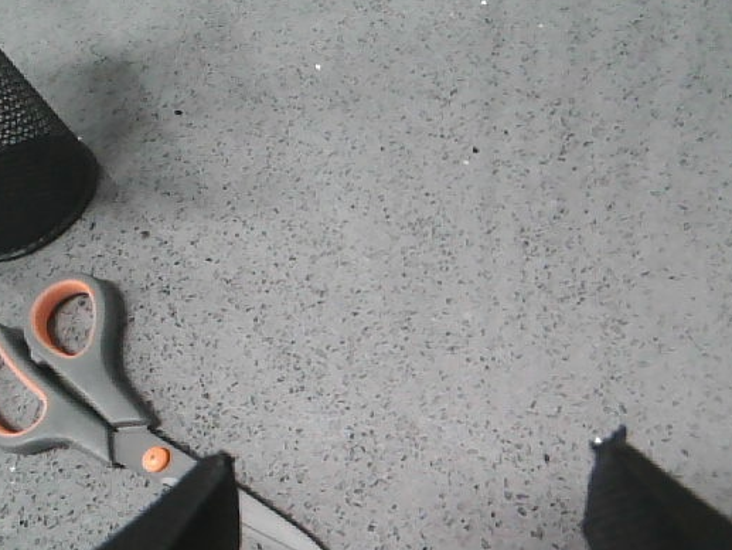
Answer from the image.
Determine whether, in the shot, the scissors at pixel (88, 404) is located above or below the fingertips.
above

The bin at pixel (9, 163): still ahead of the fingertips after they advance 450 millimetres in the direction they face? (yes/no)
no

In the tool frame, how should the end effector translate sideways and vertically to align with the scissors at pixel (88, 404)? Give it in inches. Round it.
left by 5 / down by 3

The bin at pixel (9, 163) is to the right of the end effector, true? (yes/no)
no

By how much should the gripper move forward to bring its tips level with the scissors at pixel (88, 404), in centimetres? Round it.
16

